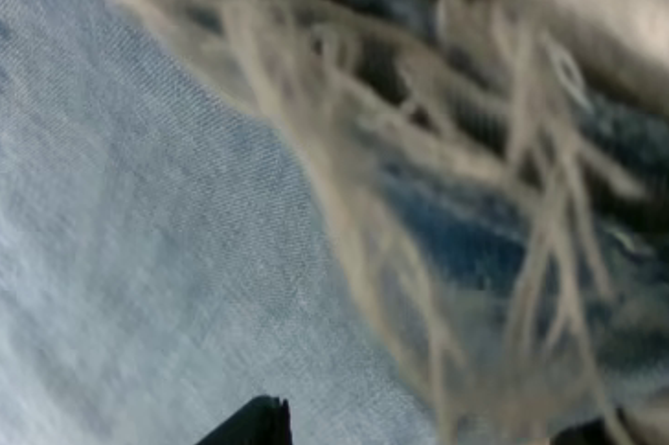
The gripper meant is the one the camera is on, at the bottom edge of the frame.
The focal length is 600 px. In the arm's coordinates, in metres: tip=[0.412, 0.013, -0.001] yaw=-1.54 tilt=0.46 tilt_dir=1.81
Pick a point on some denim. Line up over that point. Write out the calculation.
Denim: at (140, 300)
Spot straight below the gripper: (452, 375)
Error right in the image ≈ -0.082 m
Error up in the image ≈ -0.012 m, after correcting for the viewing angle (in raw pixels, the point is above the landing spot)
Image right, in the arm's axes = (cos(yaw), sin(yaw)) = (cos(-1.54), sin(-1.54)) = (0.031, -1.000)
Image up, in the arm's axes = (-sin(yaw), cos(yaw)) = (1.000, 0.031)
Move = error right × image right + error up × image up = -0.082 × (0.031, -1.000) + (-0.012) × (1.000, 0.031) = (-0.015, 0.082) m
Target = tip + move = (0.412, 0.013) + (-0.015, 0.082) = (0.397, 0.095) m
Distance to move = √((-0.015)² + 0.082²) = 0.083 m
Lined up before moving (within 0.02 m)? 0.083 ≥ 0.02, so no
